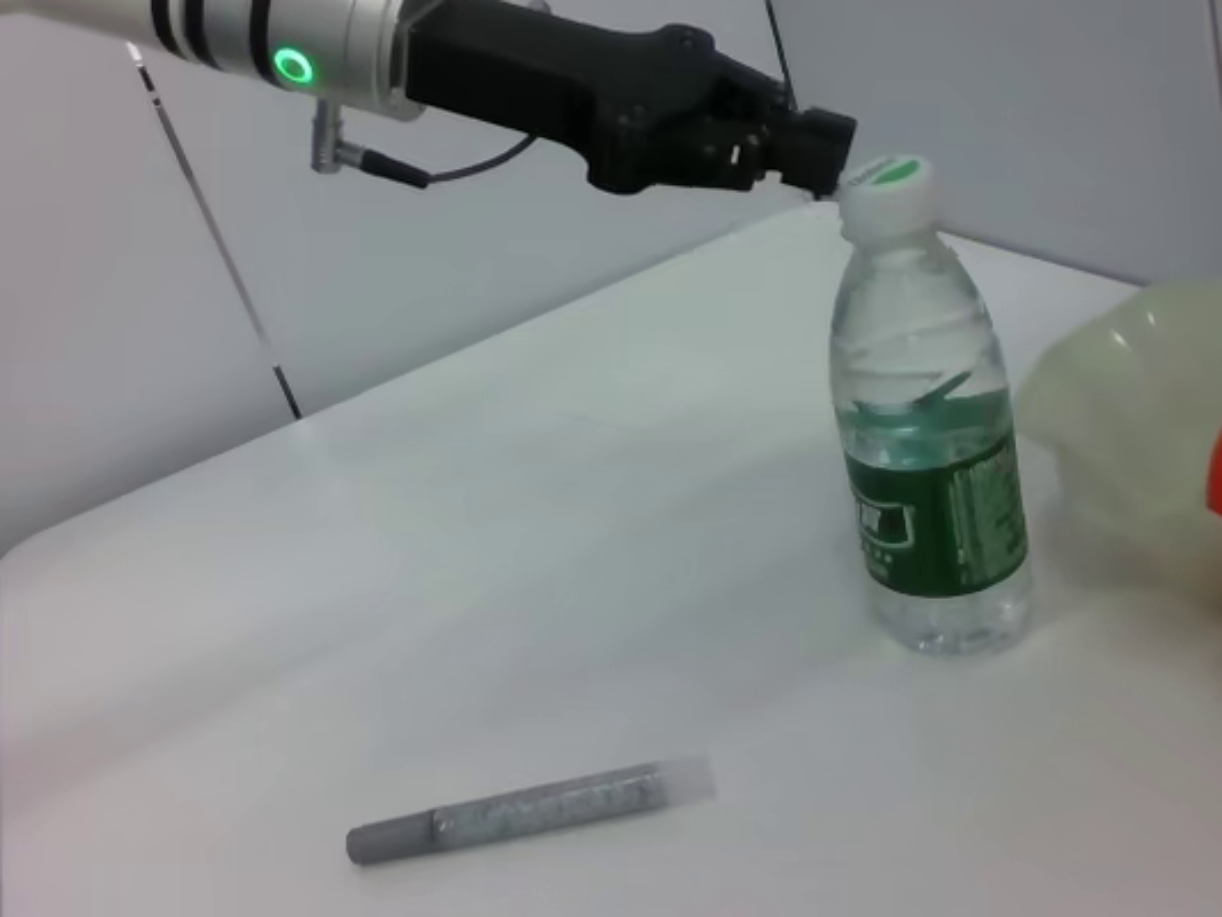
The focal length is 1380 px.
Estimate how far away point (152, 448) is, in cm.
88.4
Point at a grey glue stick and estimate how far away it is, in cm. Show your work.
Position in the image: (530, 805)
Edge pixels: (347, 850), (709, 775)
Size in pixels = √((709 − 347)² + (850 − 775)²) = 370 px
Physical size ≈ 12.9 cm
Distance = focal length × physical size ÷ size in pixels = 1380 × 12.9 ÷ 370 = 48.1 cm
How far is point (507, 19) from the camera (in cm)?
46.0
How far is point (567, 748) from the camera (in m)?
0.518
